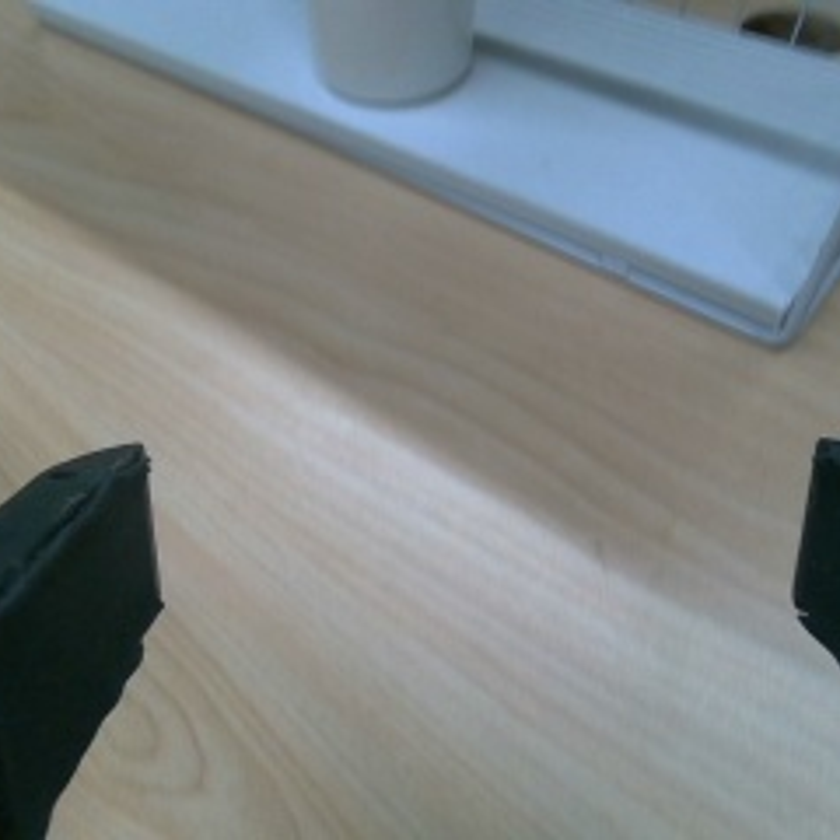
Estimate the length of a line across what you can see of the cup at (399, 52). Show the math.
Actual span ≈ 5.9 cm
Edges: (316, 52), (470, 52)
Span in pixels = 470 - 316 = 154 px
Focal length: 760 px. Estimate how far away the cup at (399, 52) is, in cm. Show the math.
Depth = focal length × actual span / span in pixels = 760 × 5.9 / 154 = 29.1 cm
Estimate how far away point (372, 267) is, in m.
0.263
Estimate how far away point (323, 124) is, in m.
0.298
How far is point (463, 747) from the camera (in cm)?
16.8
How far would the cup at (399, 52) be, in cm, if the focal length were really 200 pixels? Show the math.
Depth = focal length × actual span / span in pixels = 200 × 5.9 / 154 = 7.7 cm
